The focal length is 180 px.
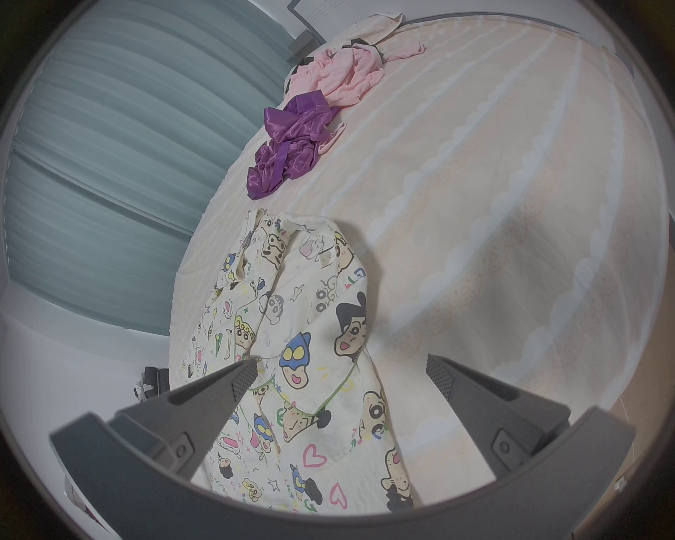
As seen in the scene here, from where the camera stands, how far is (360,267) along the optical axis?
139 mm

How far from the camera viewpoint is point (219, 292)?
337 mm

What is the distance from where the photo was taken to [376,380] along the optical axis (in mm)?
124

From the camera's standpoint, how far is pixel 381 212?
170 millimetres

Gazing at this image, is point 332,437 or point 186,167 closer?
point 332,437

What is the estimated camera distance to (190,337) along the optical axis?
456 millimetres

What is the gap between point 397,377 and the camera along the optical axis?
117 millimetres

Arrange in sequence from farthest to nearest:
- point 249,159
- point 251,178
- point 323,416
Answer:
point 249,159 > point 251,178 > point 323,416

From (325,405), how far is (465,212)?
19.7 cm

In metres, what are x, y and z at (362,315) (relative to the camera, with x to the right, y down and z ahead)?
(0.020, 0.033, 0.134)

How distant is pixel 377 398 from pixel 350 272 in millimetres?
97

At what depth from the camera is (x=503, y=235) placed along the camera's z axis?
0.10 metres

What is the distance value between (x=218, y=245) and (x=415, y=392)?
1.946 feet

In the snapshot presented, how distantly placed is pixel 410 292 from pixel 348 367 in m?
0.08

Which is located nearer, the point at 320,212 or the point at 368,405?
the point at 368,405

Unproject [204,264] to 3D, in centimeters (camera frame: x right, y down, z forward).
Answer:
(-45.6, -2.4, 54.5)

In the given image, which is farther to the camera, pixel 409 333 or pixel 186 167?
pixel 186 167

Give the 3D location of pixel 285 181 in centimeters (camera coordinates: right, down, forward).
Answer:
(-10.0, -17.5, 32.6)

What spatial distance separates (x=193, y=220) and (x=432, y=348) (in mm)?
1768

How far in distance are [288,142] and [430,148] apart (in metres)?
0.24

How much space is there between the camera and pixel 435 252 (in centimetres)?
12.8

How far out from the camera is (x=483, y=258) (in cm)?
10.5

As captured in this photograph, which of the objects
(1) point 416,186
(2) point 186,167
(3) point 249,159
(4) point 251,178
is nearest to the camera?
(1) point 416,186
